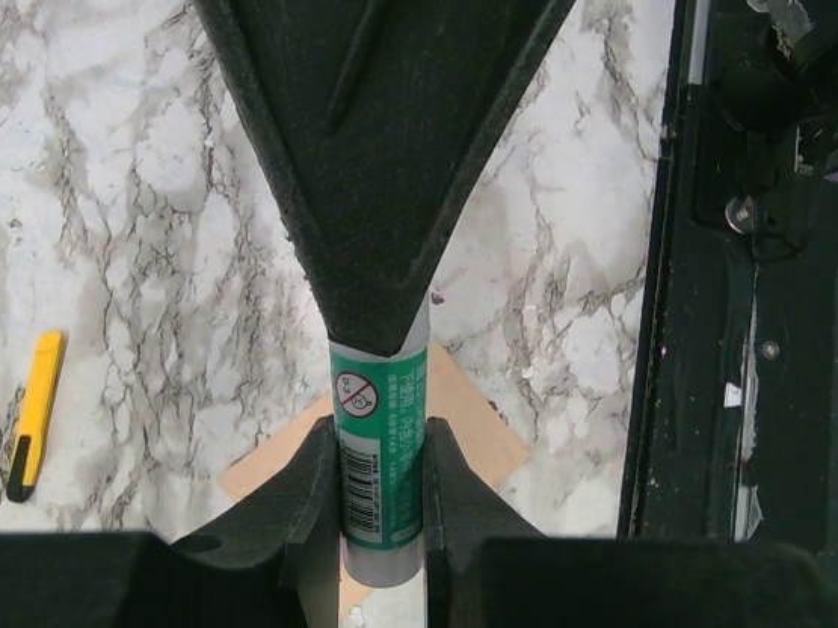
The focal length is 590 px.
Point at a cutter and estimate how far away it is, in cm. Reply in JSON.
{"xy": [33, 415], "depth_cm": 35.2}
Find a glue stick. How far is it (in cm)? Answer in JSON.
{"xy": [378, 440], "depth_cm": 11.8}
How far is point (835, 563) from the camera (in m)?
0.383
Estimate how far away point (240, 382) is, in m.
0.374
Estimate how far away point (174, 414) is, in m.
0.367
